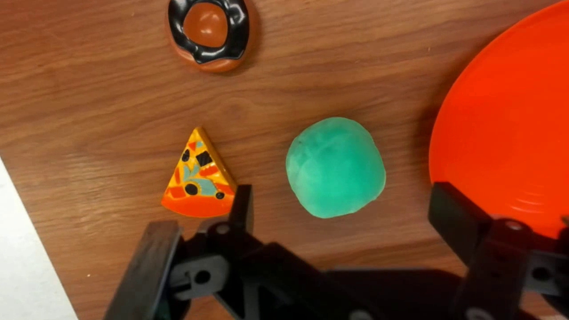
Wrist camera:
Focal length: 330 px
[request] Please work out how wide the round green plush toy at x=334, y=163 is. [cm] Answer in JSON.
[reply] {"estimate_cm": 5.8}
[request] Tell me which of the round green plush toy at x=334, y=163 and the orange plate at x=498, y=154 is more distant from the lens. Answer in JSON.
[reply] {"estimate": "orange plate"}
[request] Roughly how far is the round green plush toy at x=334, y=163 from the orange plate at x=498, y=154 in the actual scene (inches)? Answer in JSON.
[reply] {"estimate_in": 5.2}
